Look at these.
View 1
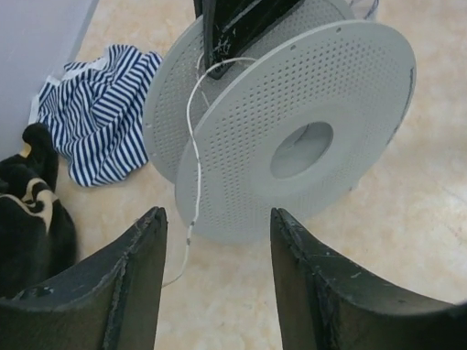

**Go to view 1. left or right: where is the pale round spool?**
right

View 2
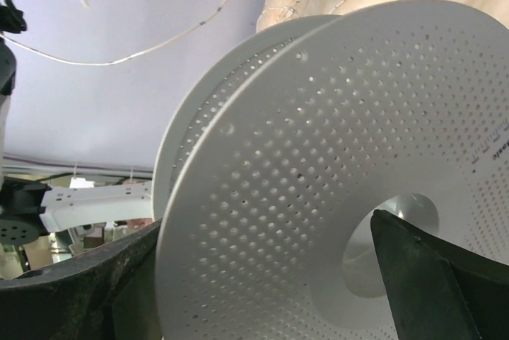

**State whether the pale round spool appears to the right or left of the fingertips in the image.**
right

